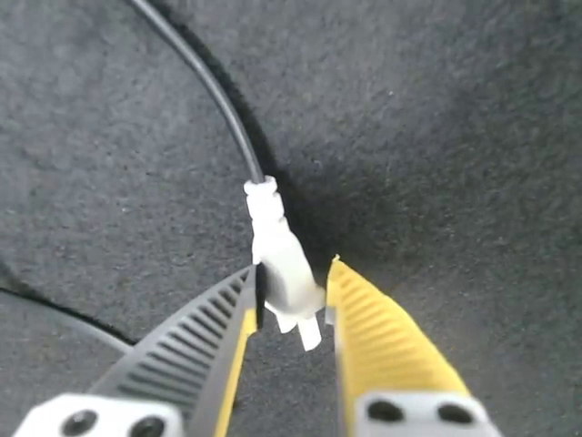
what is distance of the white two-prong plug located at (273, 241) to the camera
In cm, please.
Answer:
10.7cm
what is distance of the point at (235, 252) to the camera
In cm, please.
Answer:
12.7cm
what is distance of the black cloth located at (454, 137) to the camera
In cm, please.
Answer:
10.5cm
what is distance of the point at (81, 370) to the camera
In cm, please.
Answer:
15.9cm
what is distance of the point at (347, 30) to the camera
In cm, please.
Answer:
9.2cm
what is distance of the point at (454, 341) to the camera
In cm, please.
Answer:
14.8cm
